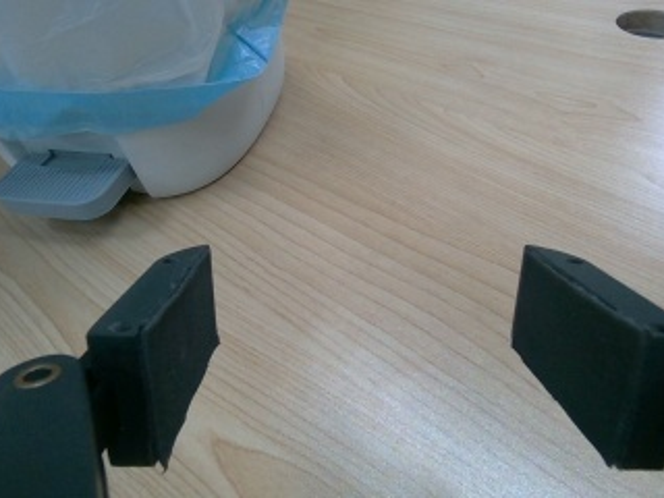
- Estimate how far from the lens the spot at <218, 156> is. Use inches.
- 10 in, roughly.
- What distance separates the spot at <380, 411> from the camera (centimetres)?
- I'd say 17 cm.
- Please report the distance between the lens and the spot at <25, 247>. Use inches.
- 9 in.
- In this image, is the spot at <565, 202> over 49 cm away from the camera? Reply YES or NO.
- NO
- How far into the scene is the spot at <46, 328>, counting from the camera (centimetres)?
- Looks like 20 cm.
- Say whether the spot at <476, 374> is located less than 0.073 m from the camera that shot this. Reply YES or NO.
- NO
